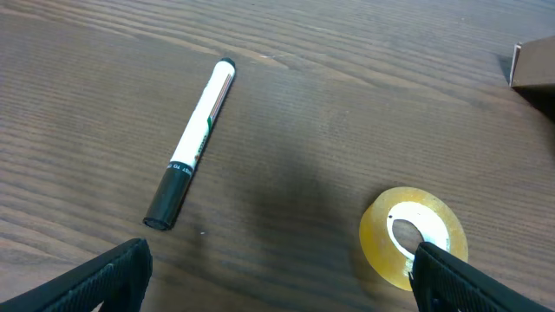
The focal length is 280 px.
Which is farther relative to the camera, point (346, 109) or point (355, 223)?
point (346, 109)

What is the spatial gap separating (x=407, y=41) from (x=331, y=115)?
140 mm

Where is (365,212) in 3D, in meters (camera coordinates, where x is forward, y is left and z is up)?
(0.174, -0.053, -0.035)

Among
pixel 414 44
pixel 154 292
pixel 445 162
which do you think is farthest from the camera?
pixel 414 44

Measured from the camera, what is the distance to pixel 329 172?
193mm

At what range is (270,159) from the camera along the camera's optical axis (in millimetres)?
194

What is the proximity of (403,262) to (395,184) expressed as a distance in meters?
0.060

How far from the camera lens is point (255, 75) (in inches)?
9.33

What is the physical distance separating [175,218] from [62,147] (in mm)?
93

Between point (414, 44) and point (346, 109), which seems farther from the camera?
point (414, 44)

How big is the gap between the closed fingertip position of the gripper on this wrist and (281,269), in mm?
67

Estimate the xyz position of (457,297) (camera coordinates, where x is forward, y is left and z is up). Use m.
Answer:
(0.071, -0.046, -0.036)

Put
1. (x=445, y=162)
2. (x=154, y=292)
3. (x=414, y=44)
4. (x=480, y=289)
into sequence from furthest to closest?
(x=414, y=44) > (x=445, y=162) > (x=154, y=292) > (x=480, y=289)

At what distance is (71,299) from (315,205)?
13.6 centimetres

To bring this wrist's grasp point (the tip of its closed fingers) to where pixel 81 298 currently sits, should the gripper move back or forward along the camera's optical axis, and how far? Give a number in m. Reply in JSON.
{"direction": "back", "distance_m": 0.031}

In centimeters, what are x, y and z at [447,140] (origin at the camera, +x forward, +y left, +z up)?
(21.8, -13.1, 1.2)

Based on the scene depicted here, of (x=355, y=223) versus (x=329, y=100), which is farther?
(x=329, y=100)

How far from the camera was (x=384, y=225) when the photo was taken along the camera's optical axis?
15.6 centimetres

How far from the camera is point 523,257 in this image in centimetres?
17.2

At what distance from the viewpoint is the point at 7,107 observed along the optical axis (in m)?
0.196

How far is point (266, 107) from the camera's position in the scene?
21.9 centimetres

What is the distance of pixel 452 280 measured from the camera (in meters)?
0.073

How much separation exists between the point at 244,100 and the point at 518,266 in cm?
21.1

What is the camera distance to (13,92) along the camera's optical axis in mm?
204

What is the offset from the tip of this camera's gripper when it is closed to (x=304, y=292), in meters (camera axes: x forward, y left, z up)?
(0.055, -0.015, -0.039)

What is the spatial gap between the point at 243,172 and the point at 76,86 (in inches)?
5.83

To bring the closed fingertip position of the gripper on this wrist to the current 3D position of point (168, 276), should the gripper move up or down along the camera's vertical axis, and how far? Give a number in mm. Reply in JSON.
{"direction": "down", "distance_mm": 30}
